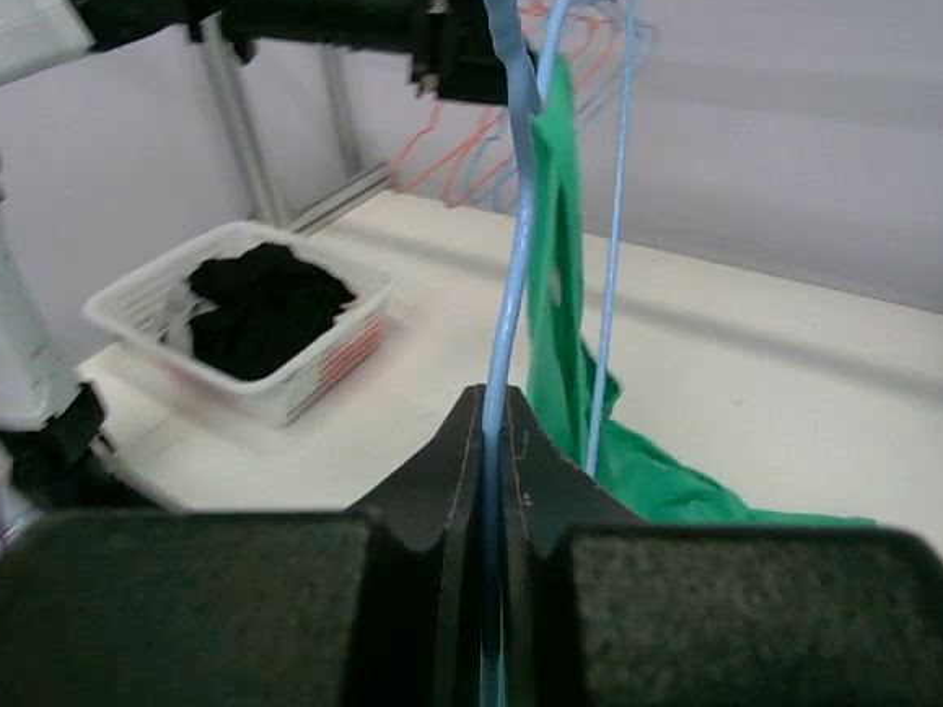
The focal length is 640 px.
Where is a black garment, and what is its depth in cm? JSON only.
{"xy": [276, 300], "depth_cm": 76.5}
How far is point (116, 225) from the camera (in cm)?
90.9
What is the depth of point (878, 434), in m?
0.685
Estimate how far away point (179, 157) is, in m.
0.959
